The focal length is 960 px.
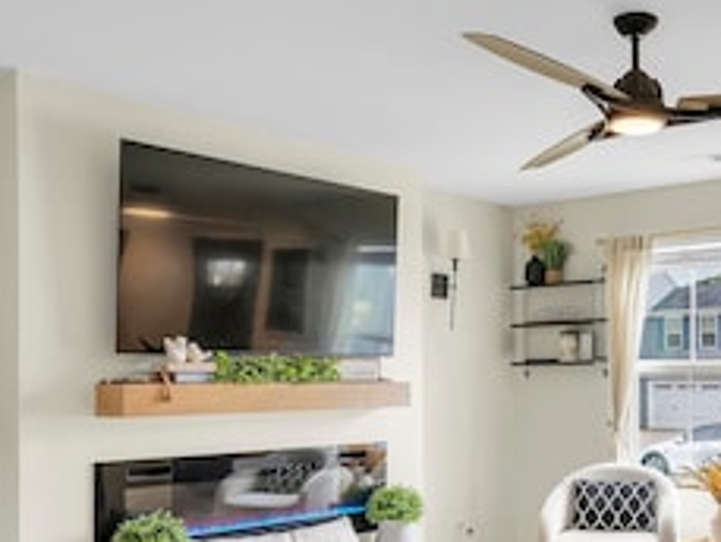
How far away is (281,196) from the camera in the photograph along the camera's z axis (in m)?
4.63

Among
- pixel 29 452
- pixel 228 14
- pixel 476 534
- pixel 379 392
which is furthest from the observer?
pixel 476 534

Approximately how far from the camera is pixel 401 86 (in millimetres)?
3859

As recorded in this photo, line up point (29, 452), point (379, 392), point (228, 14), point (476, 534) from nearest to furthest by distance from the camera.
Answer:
point (228, 14) < point (29, 452) < point (379, 392) < point (476, 534)

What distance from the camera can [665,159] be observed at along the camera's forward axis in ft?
15.6

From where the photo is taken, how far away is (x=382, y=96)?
13.1ft

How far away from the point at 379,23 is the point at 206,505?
88.6 inches

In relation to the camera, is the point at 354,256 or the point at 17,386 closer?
the point at 17,386

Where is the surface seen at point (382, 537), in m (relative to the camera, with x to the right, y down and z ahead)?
(0.12, 1.33, 4.78)

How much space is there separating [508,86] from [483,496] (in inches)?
120

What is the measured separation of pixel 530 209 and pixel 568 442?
5.00 feet

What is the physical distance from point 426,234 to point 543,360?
111 cm

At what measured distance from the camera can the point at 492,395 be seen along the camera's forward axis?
19.8ft

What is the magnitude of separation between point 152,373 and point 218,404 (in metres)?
0.29

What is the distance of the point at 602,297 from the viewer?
5750mm

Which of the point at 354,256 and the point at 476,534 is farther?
the point at 476,534

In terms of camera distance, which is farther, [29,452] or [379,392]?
[379,392]

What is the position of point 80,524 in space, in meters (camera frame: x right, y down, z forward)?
(-1.05, 1.00, 4.01)

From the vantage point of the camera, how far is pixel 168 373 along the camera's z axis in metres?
4.20

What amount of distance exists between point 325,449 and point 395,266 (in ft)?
3.32

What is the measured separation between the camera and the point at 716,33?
3.04 metres

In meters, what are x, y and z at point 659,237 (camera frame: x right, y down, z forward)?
(1.75, -0.21, 5.45)

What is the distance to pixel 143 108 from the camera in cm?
435
